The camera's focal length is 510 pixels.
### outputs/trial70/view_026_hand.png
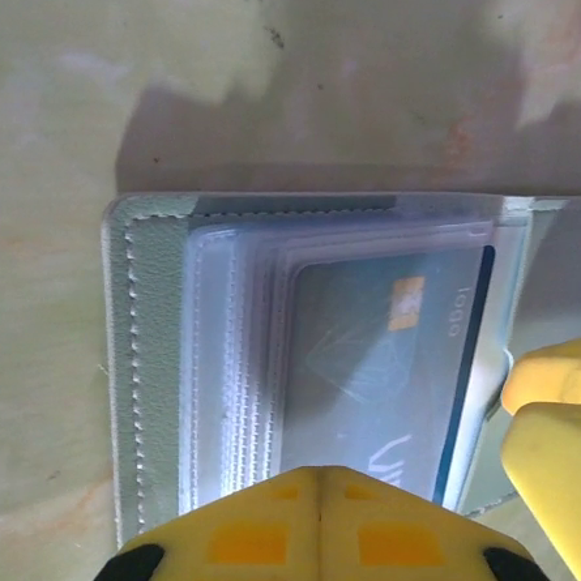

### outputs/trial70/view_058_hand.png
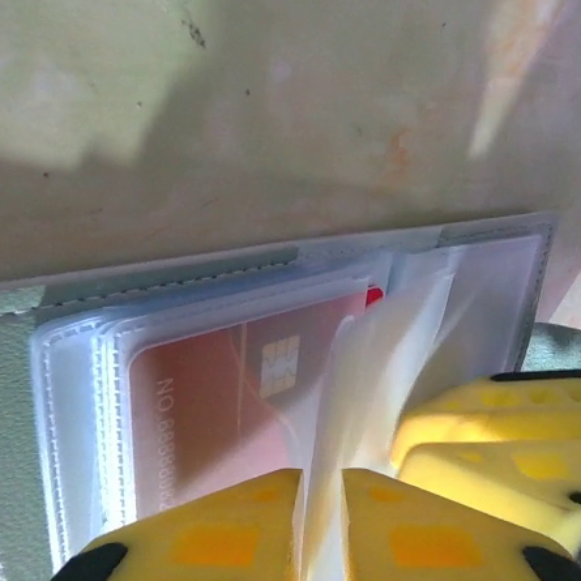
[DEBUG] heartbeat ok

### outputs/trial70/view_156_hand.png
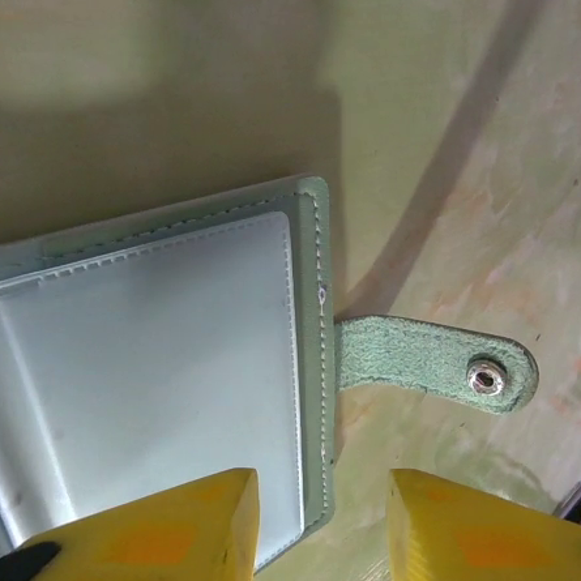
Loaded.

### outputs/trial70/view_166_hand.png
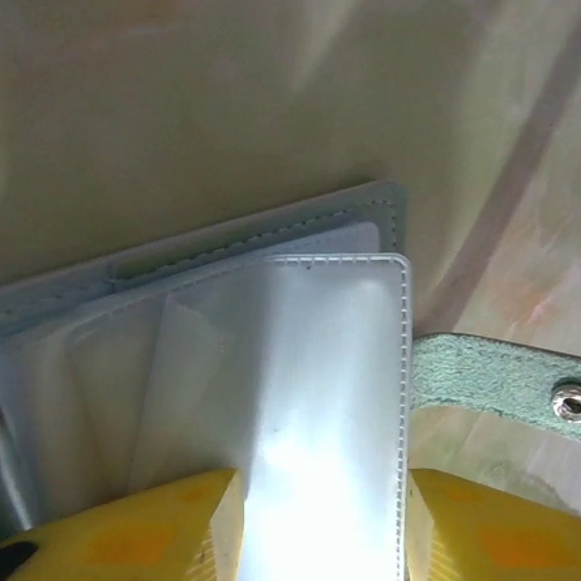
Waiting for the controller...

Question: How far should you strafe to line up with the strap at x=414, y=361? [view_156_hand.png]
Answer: Around 2.4 cm right.

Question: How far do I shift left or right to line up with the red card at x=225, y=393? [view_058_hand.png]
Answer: About 1.6 cm left, I think.

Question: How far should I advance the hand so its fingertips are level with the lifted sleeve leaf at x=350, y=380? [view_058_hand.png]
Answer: Roughly 2.1 cm.

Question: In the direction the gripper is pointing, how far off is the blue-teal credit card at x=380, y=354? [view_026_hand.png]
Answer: Looks like 2.2 cm.

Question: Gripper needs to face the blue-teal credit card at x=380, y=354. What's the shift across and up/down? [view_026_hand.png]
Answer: Translate 1.3 cm right and 0.9 cm up.

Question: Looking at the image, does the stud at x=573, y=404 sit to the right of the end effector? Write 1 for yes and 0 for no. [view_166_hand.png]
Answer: 1

